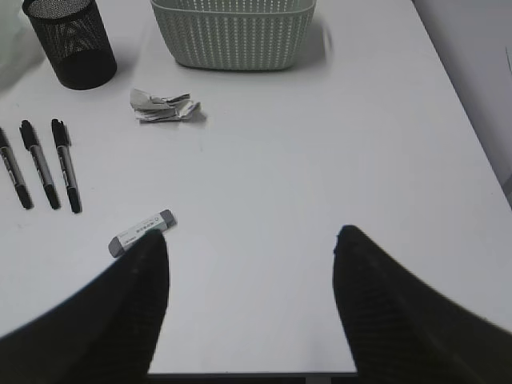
The up/down offset of the basket at (234, 33) from the tool axis, in the tool frame, is 0.035m up.
Relative to my fingers, the basket at (234, 33) is on my left.
The fingertips would come level with the basket at (234, 33) after a forward move of 0.397m.
